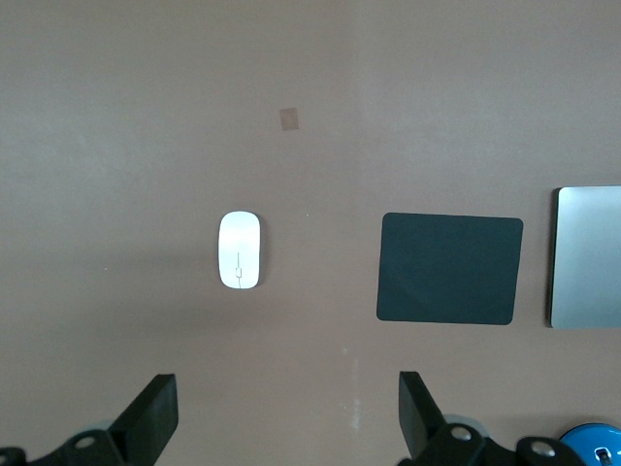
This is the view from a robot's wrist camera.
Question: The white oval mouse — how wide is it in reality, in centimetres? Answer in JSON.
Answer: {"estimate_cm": 5.8}

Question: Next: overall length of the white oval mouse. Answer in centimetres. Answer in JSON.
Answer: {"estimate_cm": 11.2}

